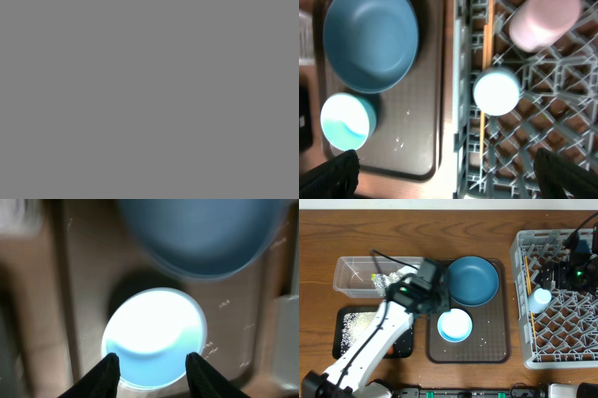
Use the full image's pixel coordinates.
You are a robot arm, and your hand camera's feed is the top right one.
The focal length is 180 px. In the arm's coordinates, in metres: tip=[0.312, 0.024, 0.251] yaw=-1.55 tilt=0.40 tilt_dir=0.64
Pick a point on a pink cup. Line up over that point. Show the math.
Pink cup: at (546, 23)
Where the gripper would land: (474, 103)
Offset right in the picture ≈ 0.086 m
Offset up in the picture ≈ 0.111 m
Picture right, in the arm's axes = (cos(yaw), sin(yaw)) = (cos(-1.55), sin(-1.55)) = (0.021, -1.000)
Picture up, in the arm's axes = (-sin(yaw), cos(yaw)) = (1.000, 0.021)
Move = offset right × picture right + offset up × picture up = 0.086 × (0.021, -1.000) + 0.111 × (1.000, 0.021) = (0.113, -0.084) m
New position = tip + move = (0.312, 0.024) + (0.113, -0.084) = (0.425, -0.060) m
Distance to move = √(0.113² + (-0.084)²) = 0.141 m
Lined up to begin with (within 0.02 m)? 0.141 ≥ 0.02, so no
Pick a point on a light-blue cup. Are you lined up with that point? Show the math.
Light-blue cup: at (496, 91)
Where the gripper would land: (474, 103)
Offset right in the picture ≈ 0.034 m
Offset up in the picture ≈ 0.030 m
Picture right, in the arm's axes = (cos(yaw), sin(yaw)) = (cos(-1.55), sin(-1.55)) = (0.021, -1.000)
Picture up, in the arm's axes = (-sin(yaw), cos(yaw)) = (1.000, 0.021)
Move = offset right × picture right + offset up × picture up = 0.034 × (0.021, -1.000) + 0.030 × (1.000, 0.021) = (0.031, -0.033) m
New position = tip + move = (0.312, 0.024) + (0.031, -0.033) = (0.343, -0.009) m
Distance to move = √(0.031² + (-0.033)²) = 0.045 m
Lined up (within 0.02 m)? 0.045 ≥ 0.02, so no
